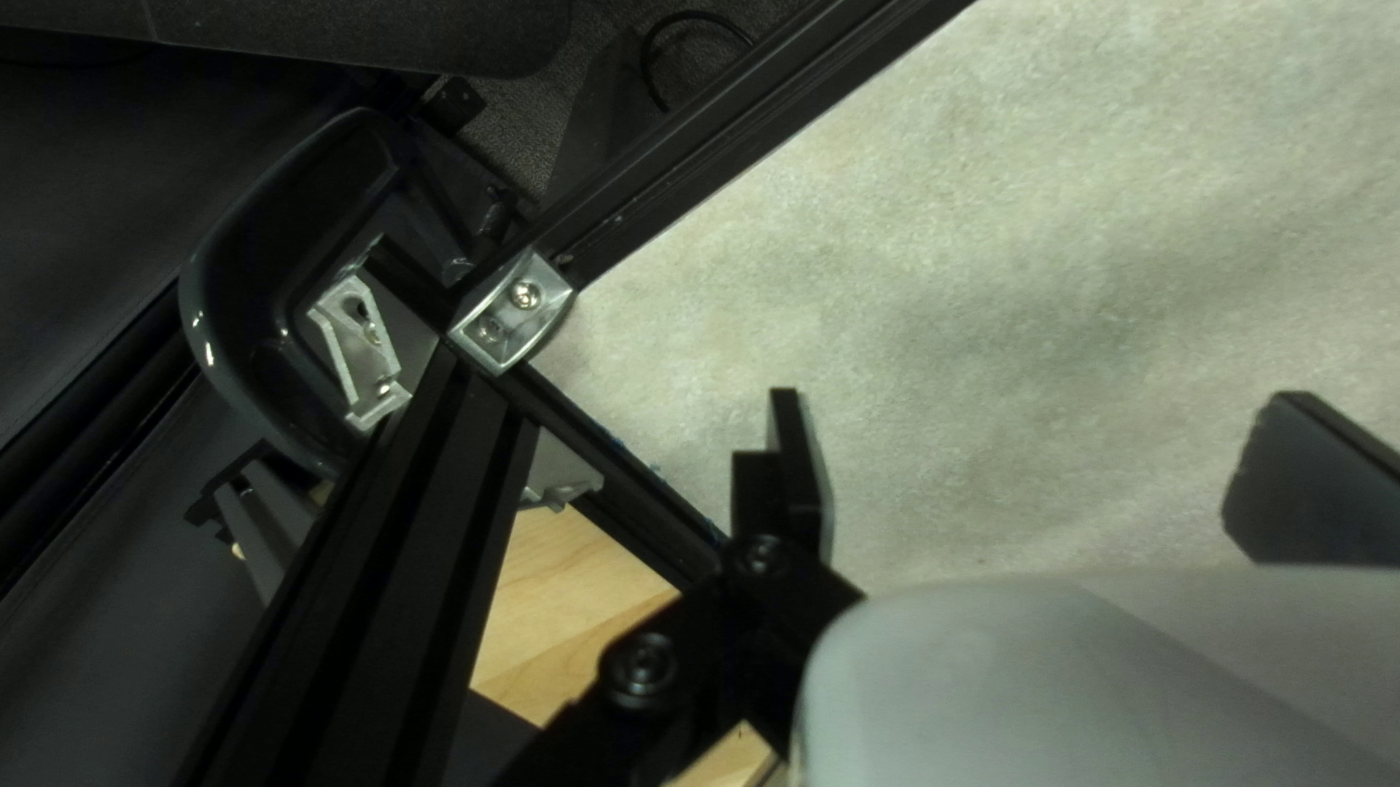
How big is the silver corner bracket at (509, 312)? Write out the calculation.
Actual span ≈ 3.4 cm
Endpoints: (469, 353), (553, 269)
Span in the image = √((553 - 469)² + (353 - 269)²) = 119 px
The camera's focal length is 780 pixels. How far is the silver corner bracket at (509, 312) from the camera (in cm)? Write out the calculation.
Depth = focal length × actual span / span in the image = 780 × 3.4 / 119 = 22.3 cm
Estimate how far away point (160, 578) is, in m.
0.484
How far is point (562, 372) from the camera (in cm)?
24.8
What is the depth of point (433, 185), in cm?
34.7
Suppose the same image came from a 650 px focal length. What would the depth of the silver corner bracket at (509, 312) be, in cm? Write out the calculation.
Depth = focal length × actual span / span in the image = 650 × 3.4 / 119 = 18.6 cm
